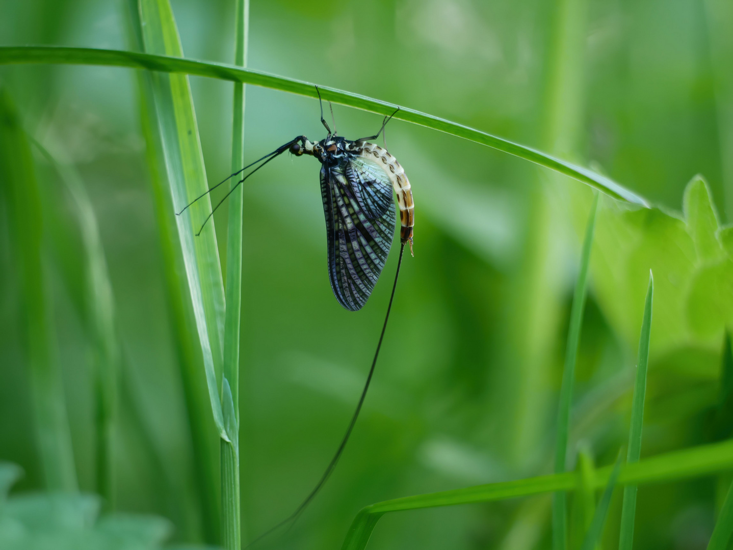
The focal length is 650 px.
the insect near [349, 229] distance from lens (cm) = 7.7
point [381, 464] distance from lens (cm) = 8.1
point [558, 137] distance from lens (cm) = 8.1
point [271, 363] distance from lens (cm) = 10.3
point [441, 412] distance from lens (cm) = 9.2
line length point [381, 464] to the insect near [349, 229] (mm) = 30
